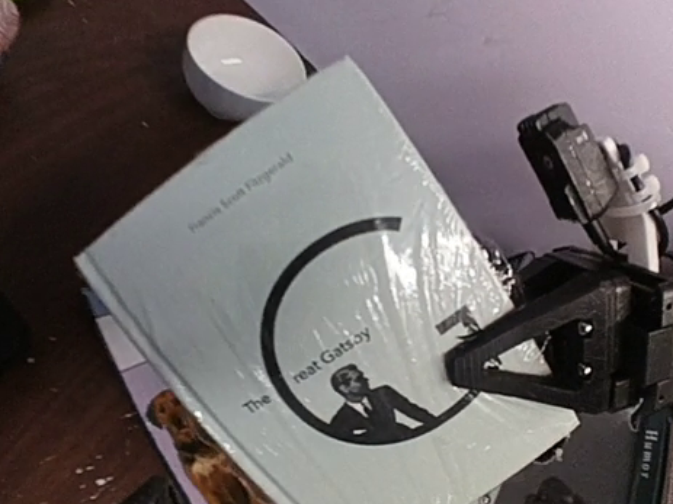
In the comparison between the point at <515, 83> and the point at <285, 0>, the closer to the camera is the point at <515, 83>.
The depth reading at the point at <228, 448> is 20.9 centimetres.
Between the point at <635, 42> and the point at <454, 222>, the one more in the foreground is the point at <454, 222>.
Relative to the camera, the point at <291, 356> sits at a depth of 20.7 centimetres.
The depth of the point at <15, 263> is 29.6 centimetres.
